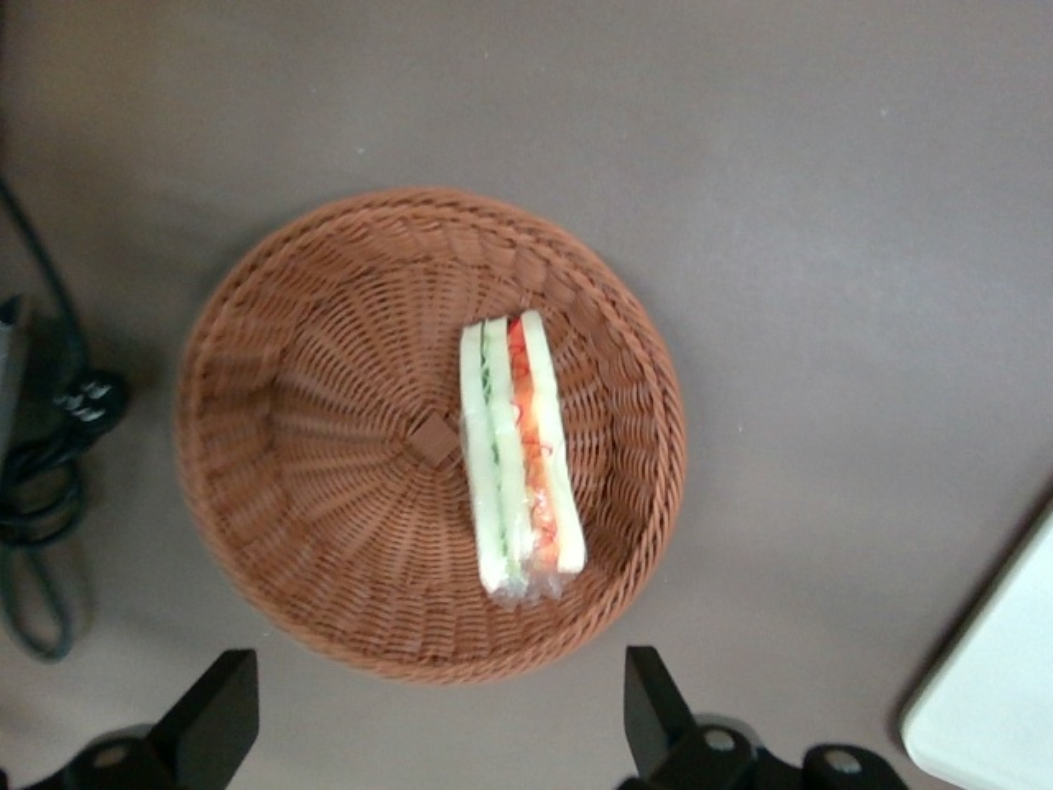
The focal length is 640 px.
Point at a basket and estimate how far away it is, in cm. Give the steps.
Location: (313, 412)
Edges: (223, 283), (639, 586)
Size in pixels = √((639 - 223)² + (586 - 283)²) = 515 px
True size ≈ 28.8 cm
Distance from the camera = focal length × true size / size in pixels = 640 × 28.8 / 515 = 35.8 cm
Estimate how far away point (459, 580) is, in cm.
41.6
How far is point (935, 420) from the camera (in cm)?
39.2
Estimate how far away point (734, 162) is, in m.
0.364
